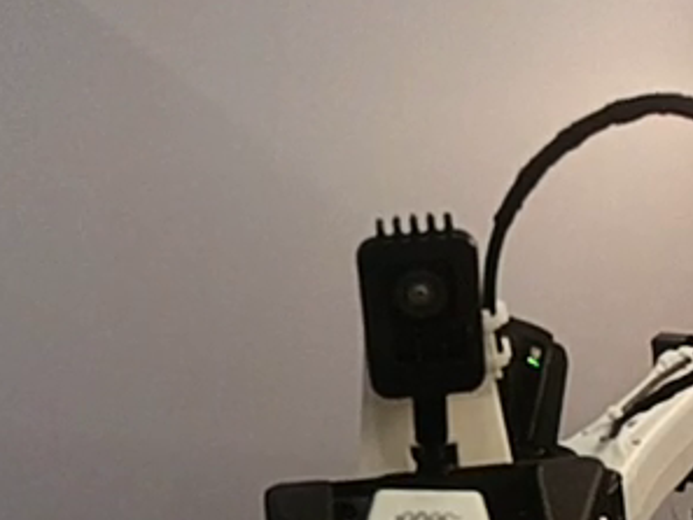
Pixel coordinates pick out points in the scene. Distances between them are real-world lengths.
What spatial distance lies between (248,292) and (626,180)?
15.04 inches

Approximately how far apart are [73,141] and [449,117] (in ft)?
1.245

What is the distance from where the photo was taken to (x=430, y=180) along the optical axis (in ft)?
2.457

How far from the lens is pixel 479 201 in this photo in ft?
2.438

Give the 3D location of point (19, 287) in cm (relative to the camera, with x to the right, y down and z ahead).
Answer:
(-33.8, 2.1, 76.9)

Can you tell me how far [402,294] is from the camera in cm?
22.8

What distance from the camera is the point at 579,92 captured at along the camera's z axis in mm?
747

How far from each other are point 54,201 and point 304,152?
26.1cm

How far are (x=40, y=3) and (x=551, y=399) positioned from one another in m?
0.721

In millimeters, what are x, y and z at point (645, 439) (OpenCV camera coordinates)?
(163, 96, 399)

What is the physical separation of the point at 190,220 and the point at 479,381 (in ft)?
1.872

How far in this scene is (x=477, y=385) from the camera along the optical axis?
0.230 meters

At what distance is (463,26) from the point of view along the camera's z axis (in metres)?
0.760

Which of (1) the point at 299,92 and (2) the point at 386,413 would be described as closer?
(2) the point at 386,413

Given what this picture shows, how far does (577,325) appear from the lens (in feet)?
2.377

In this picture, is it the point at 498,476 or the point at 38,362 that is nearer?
the point at 498,476

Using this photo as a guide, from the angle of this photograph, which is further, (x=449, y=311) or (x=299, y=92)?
(x=299, y=92)

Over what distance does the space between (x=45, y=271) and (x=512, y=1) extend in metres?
0.542

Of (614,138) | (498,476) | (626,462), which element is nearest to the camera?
(498,476)

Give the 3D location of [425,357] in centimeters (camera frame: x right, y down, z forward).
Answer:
(2.3, 2.9, 23.1)

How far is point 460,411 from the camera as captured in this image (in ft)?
0.801

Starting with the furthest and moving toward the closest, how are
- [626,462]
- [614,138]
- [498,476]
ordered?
[614,138] > [626,462] > [498,476]

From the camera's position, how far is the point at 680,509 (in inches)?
20.09
